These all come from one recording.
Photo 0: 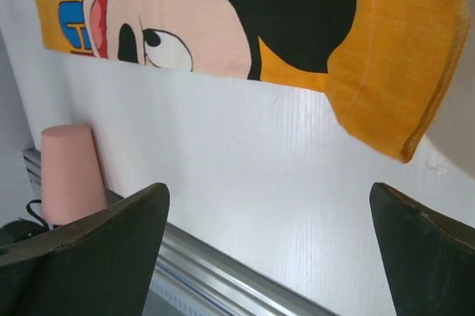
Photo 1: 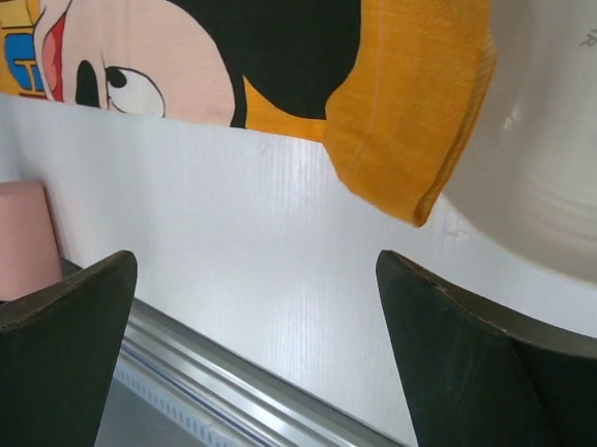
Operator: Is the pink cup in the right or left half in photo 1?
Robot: left
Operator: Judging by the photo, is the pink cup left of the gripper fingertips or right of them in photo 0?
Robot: left
